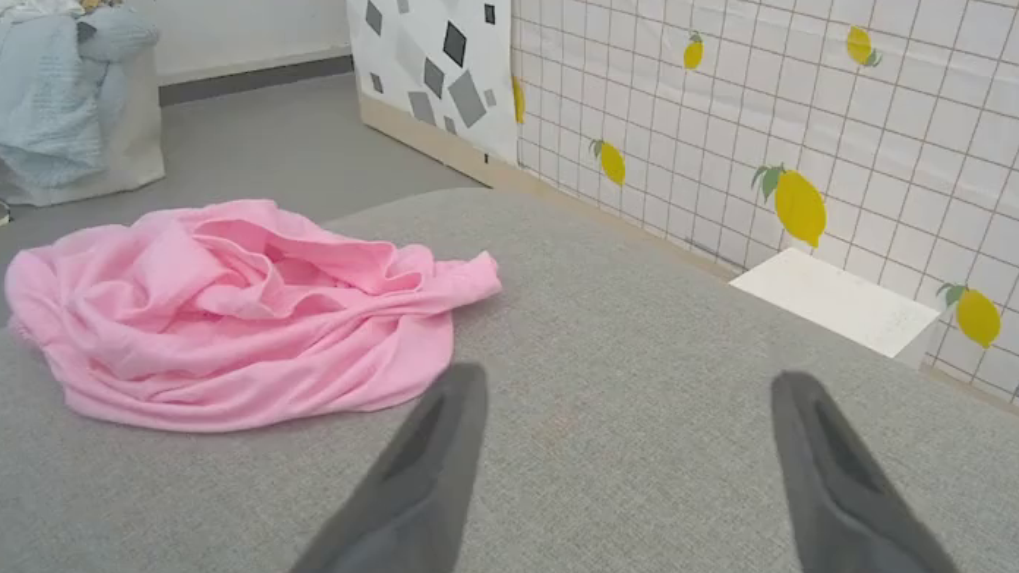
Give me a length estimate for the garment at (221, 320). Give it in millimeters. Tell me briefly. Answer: Lengthwise, the garment at (221, 320) comes in at around 211mm.
